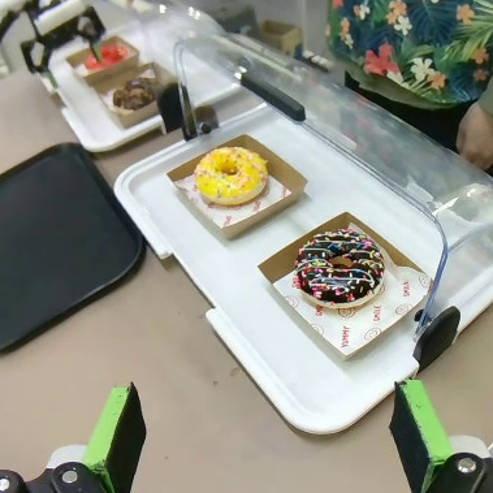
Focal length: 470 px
Query: To reach the shiny white plastic display tray at (320,392), which way would the black tray at (43,238) need to slide across the image, right or left?
Result: right
Query: which way does the black tray at (43,238) need to move to get to the donut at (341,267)? left or right?
Result: right
Query: The donut narrower than 4 cm? Yes or no?
Result: no
Query: Does the shiny white plastic display tray at (320,392) need to move down or up in the image so that it reaches the donut?
Result: up
Query: Picture-wise, does getting the shiny white plastic display tray at (320,392) to the black tray at (43,238) require moving it down or up?
Result: up
